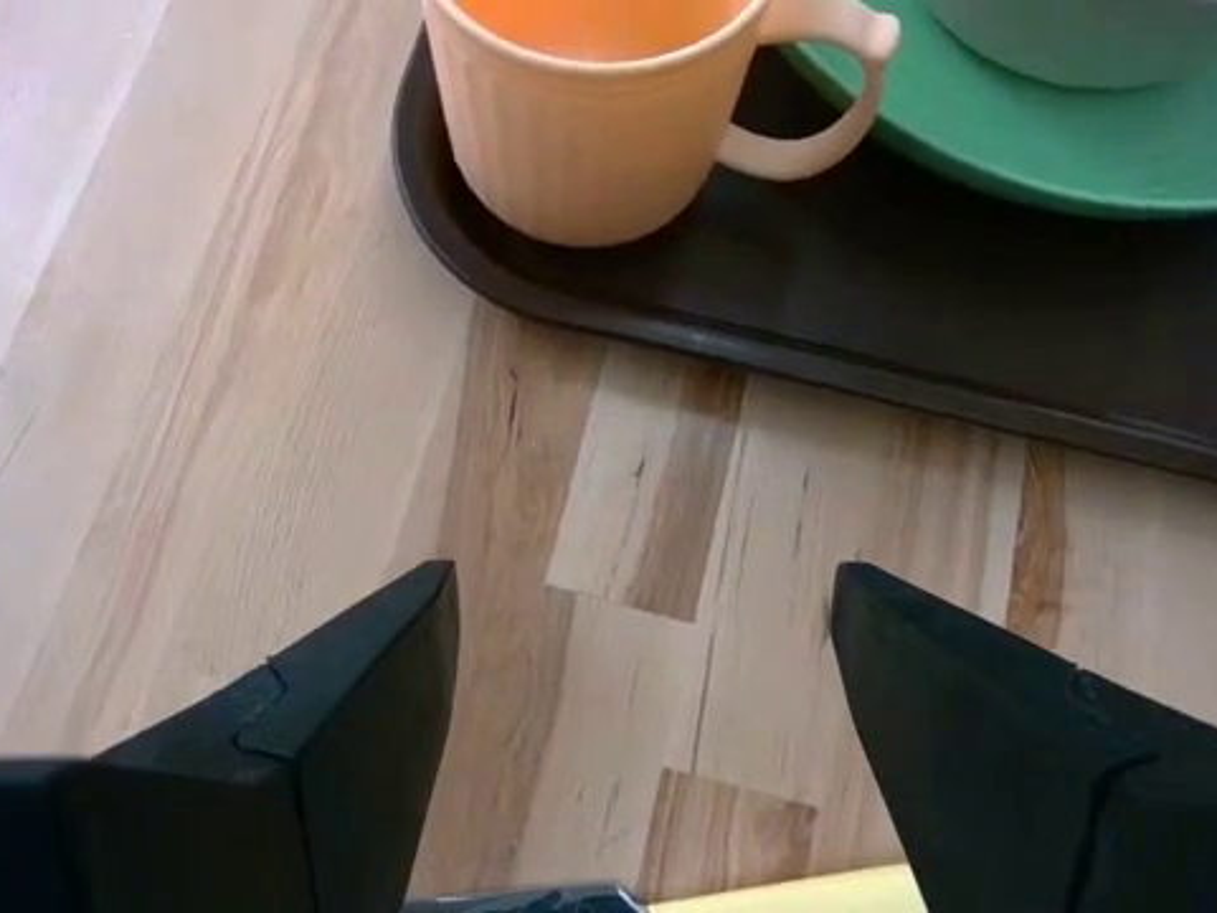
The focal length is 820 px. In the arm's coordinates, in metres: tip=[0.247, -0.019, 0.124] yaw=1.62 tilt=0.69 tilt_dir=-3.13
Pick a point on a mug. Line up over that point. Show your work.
Mug: pixel (1076, 41)
Going straight down, the gripper lands at: (608, 683)
Error right in the image ≈ 0.138 m
Error up in the image ≈ 0.181 m
Image right, in the arm's axes = (cos(yaw), sin(yaw)) = (cos(1.62), sin(1.62)) = (-0.049, 0.999)
Image up, in the arm's axes = (-sin(yaw), cos(yaw)) = (-0.999, -0.049)
Move = error right × image right + error up × image up = 0.138 × (-0.049, 0.999) + 0.181 × (-0.999, -0.049) = (-0.188, 0.129) m
Goal = tip + move = (0.247, -0.019) + (-0.188, 0.129) = (0.059, 0.110) m
Length of the move = √((-0.188)² + 0.129²) = 0.228 m
Already lined up (within 0.02 m)? 0.228 ≥ 0.02, so no
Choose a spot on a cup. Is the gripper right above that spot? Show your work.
Cup: pixel (586, 84)
Going straight down, the gripper lands at: (608, 683)
Error right in the image ≈ -0.009 m
Error up in the image ≈ 0.120 m
Image right, in the arm's axes = (cos(yaw), sin(yaw)) = (cos(1.62), sin(1.62)) = (-0.049, 0.999)
Image up, in the arm's axes = (-sin(yaw), cos(yaw)) = (-0.999, -0.049)
Move = error right × image right + error up × image up = -0.009 × (-0.049, 0.999) + 0.120 × (-0.999, -0.049) = (-0.119, -0.015) m
Goal = tip + move = (0.247, -0.019) + (-0.119, -0.015) = (0.128, -0.034) m
Length of the move = √((-0.119)² + (-0.015)²) = 0.120 m
Lined up (within 0.02 m)? 0.120 ≥ 0.02, so no
